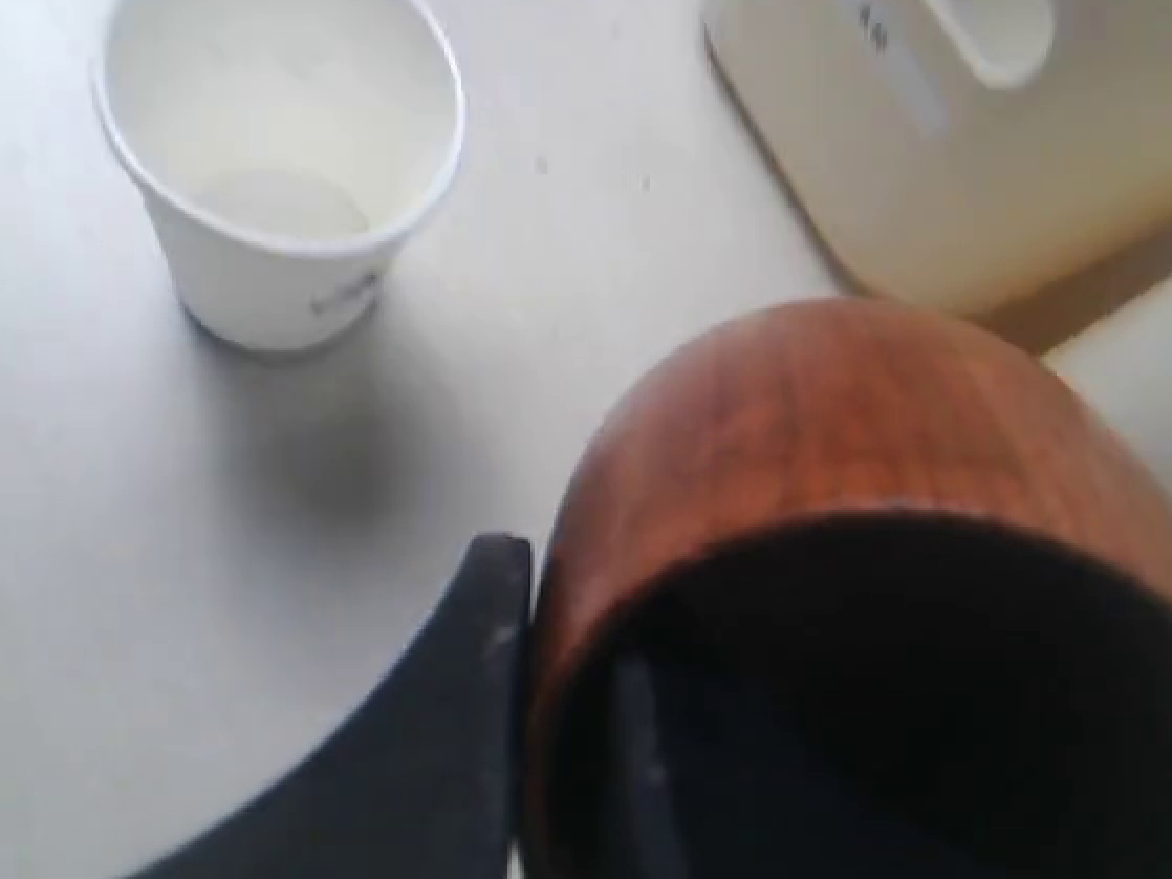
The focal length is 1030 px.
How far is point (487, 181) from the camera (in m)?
0.315
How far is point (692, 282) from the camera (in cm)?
32.5
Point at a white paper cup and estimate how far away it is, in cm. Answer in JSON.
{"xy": [279, 91], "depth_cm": 26.4}
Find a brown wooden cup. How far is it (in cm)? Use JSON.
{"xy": [894, 517], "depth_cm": 7.9}
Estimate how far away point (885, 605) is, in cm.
12.4
